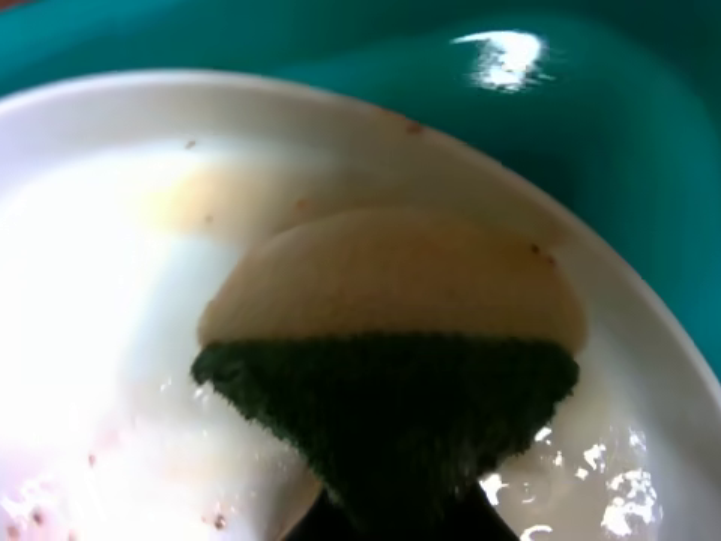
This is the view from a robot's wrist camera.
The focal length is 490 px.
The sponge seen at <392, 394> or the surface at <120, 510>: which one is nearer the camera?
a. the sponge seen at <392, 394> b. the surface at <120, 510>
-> a
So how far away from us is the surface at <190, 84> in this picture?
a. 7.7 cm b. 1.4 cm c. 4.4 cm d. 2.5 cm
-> a
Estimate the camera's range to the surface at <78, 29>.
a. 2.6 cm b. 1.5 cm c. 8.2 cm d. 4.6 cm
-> c
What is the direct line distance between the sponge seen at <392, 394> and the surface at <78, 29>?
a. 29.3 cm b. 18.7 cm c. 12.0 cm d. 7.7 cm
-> d
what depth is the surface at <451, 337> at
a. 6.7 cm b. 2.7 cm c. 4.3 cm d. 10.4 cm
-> a
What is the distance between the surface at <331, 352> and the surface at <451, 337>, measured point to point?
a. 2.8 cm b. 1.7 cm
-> b
